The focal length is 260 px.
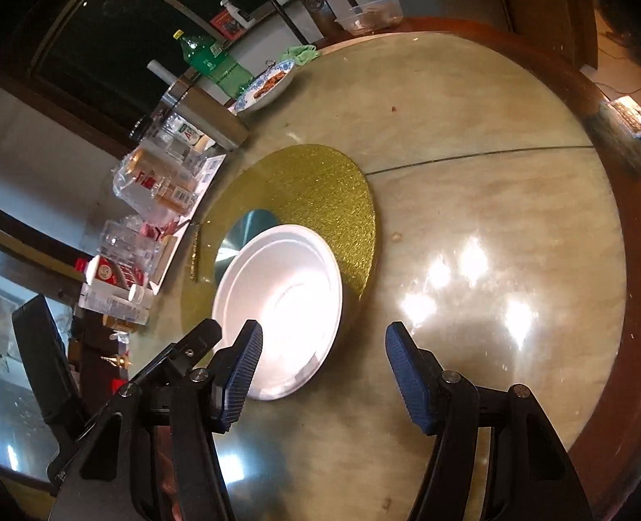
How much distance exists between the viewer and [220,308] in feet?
0.721

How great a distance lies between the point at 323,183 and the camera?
0.908 feet

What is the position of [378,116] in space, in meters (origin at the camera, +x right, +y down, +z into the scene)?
(0.077, -0.191, 0.296)

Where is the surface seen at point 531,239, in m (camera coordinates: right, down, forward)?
(0.171, -0.018, 0.156)

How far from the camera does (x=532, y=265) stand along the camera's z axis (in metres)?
0.150

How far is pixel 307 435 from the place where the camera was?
205mm

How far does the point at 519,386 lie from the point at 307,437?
20.6 centimetres

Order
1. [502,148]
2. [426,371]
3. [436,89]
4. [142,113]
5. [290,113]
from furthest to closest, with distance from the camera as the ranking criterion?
[142,113]
[290,113]
[436,89]
[502,148]
[426,371]

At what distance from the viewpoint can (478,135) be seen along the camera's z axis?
0.686 ft

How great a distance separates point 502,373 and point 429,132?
249 mm

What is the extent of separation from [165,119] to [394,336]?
1.617m

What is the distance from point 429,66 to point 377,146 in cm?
18.8

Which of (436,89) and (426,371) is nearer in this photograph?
(426,371)

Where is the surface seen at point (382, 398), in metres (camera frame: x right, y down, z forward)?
(0.051, 0.112, 0.184)

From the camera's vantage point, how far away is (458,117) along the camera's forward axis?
0.229 meters

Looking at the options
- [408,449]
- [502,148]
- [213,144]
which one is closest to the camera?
[408,449]

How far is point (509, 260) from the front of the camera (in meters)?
0.164

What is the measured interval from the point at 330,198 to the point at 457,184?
0.129m

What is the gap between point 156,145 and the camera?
16.15 inches

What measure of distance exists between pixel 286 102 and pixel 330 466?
23.02 inches

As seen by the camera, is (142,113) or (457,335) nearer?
(457,335)

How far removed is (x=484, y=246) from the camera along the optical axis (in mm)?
180
